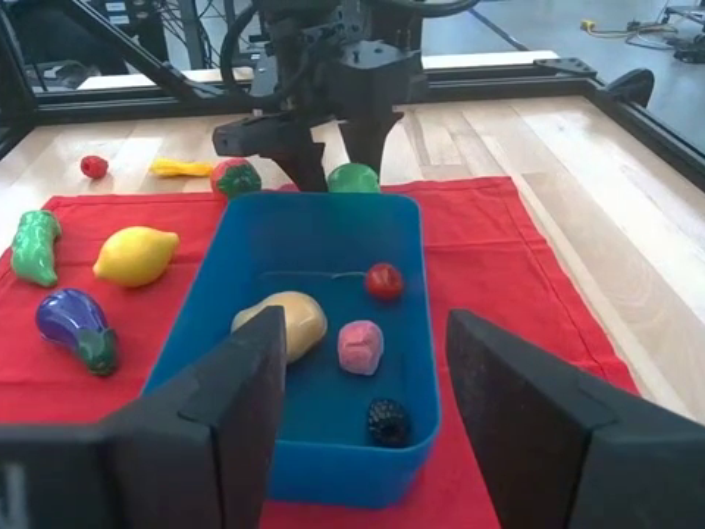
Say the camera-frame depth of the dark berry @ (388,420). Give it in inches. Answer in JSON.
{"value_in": 9.6}
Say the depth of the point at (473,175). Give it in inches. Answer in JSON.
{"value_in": 18.5}
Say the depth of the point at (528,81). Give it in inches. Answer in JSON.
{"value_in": 24.2}
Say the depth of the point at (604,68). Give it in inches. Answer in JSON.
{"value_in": 125.1}
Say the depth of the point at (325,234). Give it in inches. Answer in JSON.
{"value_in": 13.3}
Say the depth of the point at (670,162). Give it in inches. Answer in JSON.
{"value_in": 18.7}
